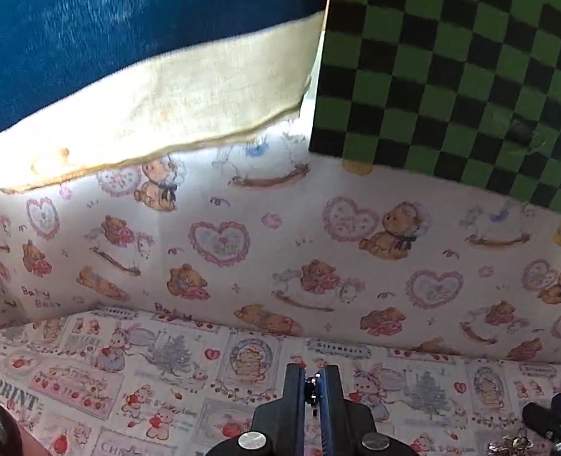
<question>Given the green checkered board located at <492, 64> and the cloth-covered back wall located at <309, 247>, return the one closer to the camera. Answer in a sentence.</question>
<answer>The green checkered board is closest.</answer>
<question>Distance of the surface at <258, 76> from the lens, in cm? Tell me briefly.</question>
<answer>Estimated at 12.0 centimetres.</answer>
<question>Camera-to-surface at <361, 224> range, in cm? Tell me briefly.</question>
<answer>17.4 centimetres.</answer>
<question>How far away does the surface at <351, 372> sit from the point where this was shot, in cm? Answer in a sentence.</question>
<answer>The depth is 20.3 centimetres.</answer>
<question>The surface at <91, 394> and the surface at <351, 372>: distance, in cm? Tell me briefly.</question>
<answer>Around 17.3 centimetres.</answer>
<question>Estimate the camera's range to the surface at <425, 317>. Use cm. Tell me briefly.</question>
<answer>About 20.4 centimetres.</answer>
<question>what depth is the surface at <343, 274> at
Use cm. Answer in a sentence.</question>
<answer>The camera is 19.4 centimetres from the surface at <343, 274>.</answer>
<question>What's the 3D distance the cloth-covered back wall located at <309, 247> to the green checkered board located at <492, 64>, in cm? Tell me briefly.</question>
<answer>About 13.1 centimetres, straight-line.</answer>
